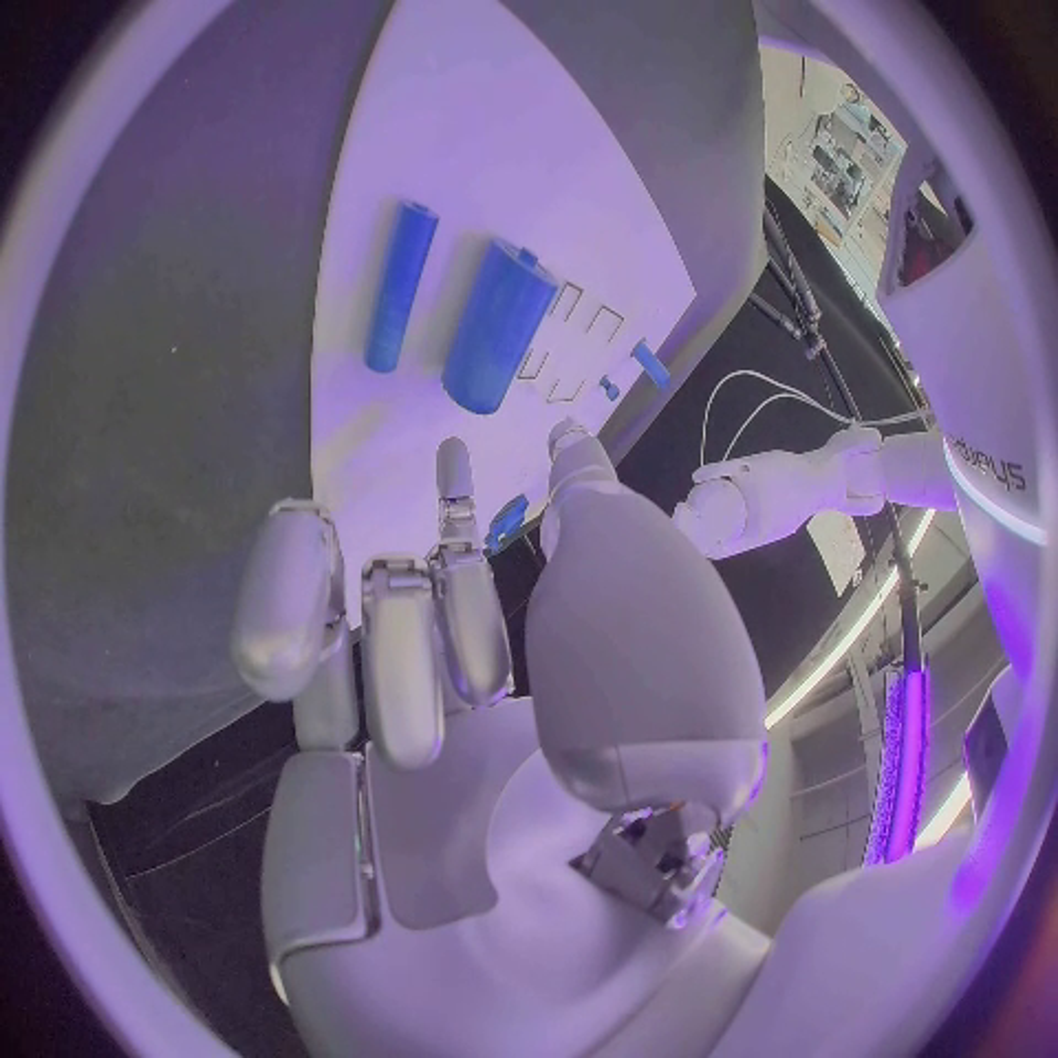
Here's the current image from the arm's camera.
<question>Next: overall length of the cylinder @ (512, 292). Answer in millimeters. Leave out the unit.</question>
<answer>62</answer>
<question>Tell me the distance between the camera and the cylinder @ (512, 292). Answer in millimeters. Leave out the unit.</question>
<answer>100</answer>
